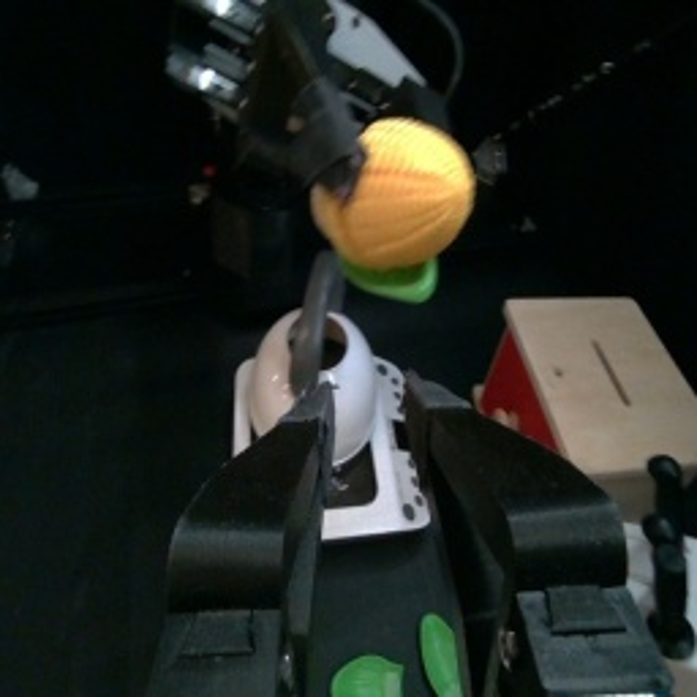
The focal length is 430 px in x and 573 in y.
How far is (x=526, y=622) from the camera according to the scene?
0.069 meters

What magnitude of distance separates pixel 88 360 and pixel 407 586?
38.0 cm

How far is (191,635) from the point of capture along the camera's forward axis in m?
0.069

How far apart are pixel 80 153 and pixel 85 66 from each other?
0.091 m

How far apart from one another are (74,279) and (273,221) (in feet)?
0.874

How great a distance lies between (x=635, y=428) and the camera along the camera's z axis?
349mm

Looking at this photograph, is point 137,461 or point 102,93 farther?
point 102,93

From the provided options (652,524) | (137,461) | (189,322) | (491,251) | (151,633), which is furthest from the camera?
(491,251)

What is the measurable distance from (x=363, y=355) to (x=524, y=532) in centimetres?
30.5

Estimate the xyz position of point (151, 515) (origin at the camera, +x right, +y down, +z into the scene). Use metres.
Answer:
(-0.174, 0.111, 0.377)

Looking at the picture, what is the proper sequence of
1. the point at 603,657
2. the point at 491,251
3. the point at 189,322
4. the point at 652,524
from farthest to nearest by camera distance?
the point at 491,251 → the point at 189,322 → the point at 652,524 → the point at 603,657

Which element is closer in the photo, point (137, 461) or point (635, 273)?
point (137, 461)

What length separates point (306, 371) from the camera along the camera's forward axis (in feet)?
1.052

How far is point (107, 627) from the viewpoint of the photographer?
1.065 ft

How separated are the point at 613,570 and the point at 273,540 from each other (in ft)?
0.188

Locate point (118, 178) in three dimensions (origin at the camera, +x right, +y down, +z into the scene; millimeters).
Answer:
(-329, -185, 610)

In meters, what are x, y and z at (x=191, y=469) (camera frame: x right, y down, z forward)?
(-0.148, 0.086, 0.406)

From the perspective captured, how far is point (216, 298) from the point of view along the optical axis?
20.65 inches

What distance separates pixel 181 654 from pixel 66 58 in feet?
2.074

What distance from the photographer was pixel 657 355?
1.306 feet

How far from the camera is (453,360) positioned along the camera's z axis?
20.29 inches

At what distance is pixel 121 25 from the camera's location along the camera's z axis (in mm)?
514

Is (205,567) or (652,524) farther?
(652,524)
